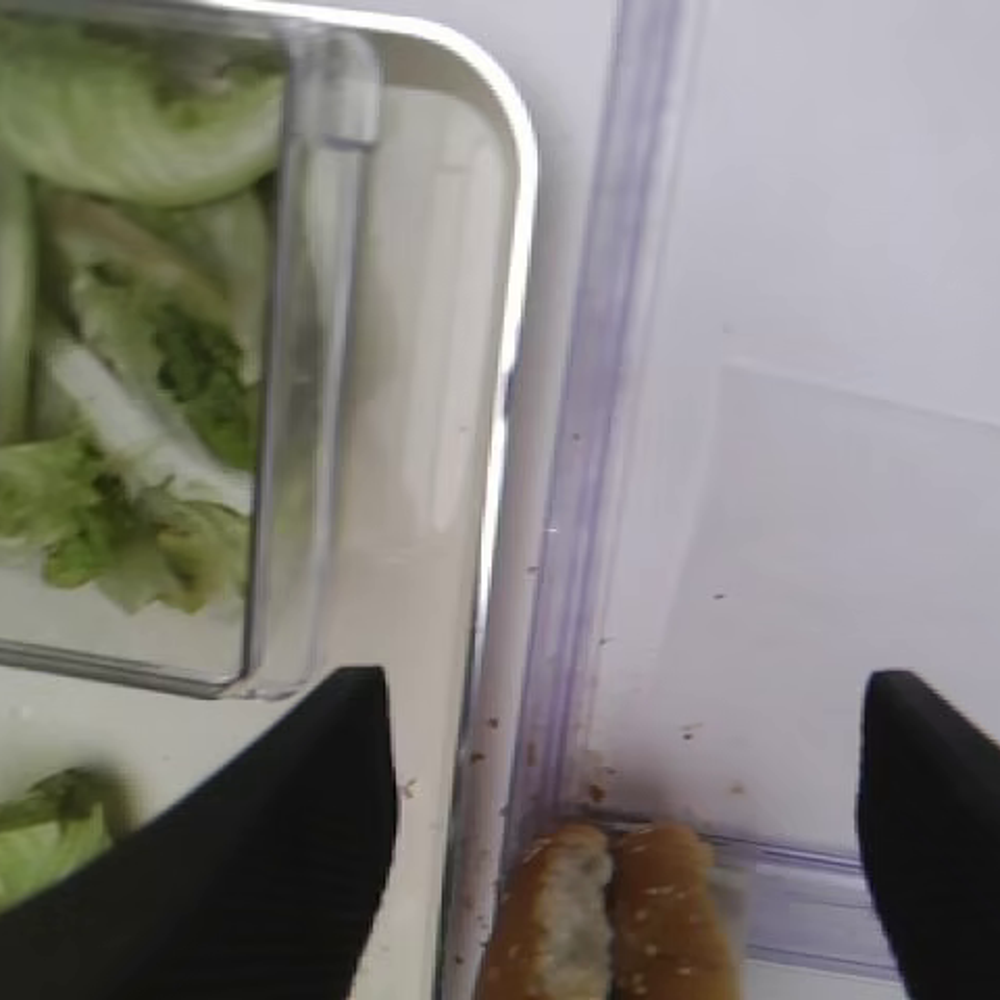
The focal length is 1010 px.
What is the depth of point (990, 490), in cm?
24.6
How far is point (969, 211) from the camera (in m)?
0.23
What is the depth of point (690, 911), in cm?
21.5
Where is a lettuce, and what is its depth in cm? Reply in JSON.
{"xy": [84, 105], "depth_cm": 21.2}
